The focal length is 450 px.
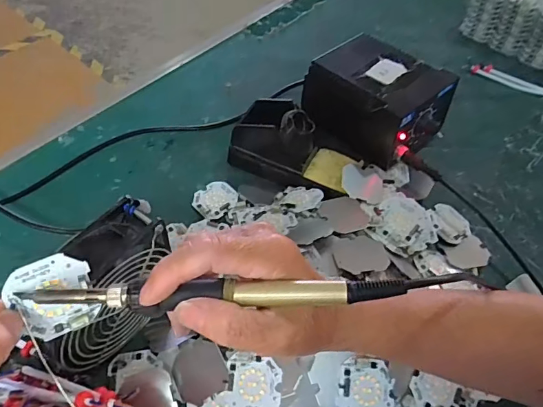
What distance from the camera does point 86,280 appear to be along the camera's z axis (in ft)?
0.881

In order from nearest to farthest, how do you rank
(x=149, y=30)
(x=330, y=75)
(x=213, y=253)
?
(x=213, y=253), (x=330, y=75), (x=149, y=30)

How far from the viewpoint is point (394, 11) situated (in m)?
0.754

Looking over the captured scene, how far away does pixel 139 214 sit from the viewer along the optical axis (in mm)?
355

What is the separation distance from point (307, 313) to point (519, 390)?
0.567ft

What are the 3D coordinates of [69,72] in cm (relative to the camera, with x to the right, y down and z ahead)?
(-75.0, -48.6, 164.3)

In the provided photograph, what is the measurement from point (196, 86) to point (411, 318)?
0.440 meters

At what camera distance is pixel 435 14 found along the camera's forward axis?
75.1cm

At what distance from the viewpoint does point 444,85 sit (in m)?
0.499

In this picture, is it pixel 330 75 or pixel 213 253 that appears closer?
pixel 213 253

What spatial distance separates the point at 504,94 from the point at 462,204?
0.227 metres

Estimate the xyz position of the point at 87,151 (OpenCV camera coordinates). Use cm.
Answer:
(-22.3, -6.3, 53.8)

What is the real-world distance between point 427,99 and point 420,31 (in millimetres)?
285

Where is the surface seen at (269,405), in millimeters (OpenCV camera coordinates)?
(-2, 154, 348)

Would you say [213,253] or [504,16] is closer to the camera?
[213,253]

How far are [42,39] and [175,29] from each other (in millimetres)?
542

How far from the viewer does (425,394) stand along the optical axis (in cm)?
37.8

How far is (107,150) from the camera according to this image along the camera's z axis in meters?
0.538

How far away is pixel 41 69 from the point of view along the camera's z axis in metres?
1.627

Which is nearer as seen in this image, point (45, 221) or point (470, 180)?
point (45, 221)

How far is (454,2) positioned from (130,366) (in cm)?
76.4

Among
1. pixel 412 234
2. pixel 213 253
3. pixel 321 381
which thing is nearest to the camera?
pixel 213 253

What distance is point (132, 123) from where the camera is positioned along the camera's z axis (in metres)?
0.568
